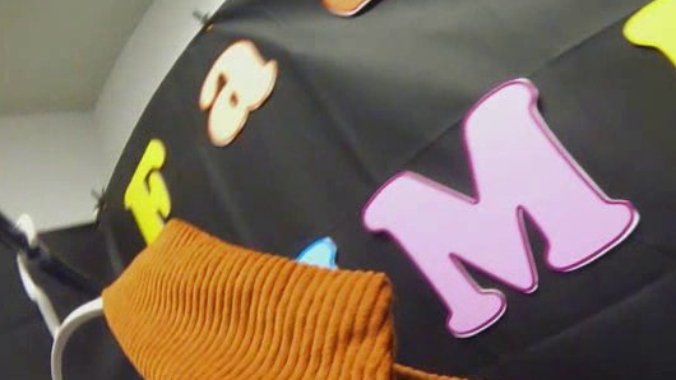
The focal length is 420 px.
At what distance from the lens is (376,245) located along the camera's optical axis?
0.633 metres

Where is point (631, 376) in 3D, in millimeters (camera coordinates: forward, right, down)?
(384, 371, 288)

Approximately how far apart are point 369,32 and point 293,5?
0.239 m

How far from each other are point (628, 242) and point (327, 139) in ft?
1.665

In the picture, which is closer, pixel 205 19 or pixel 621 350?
pixel 621 350

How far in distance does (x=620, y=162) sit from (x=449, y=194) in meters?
0.240

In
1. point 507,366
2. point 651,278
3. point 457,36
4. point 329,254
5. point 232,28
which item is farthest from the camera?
point 232,28

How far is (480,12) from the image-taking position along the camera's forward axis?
55.5cm

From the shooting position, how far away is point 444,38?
587mm

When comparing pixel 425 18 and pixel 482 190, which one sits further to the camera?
pixel 425 18

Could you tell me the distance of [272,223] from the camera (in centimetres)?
77.6

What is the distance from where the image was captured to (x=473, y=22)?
559 mm

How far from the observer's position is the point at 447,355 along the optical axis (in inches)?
21.86

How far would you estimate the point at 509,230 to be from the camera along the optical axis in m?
0.501

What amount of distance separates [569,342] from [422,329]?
8.82 inches

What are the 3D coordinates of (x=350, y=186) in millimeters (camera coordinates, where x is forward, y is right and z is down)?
(669, 19, -6)

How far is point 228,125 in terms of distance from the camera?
872 millimetres

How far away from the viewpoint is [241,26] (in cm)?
89.5

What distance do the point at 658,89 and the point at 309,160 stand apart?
22.22 inches

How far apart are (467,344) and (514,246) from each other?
0.185 meters

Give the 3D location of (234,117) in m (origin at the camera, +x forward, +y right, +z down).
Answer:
(0.864, -0.236, -0.175)

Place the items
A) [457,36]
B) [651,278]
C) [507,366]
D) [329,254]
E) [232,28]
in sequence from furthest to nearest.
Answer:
1. [232,28]
2. [329,254]
3. [457,36]
4. [507,366]
5. [651,278]
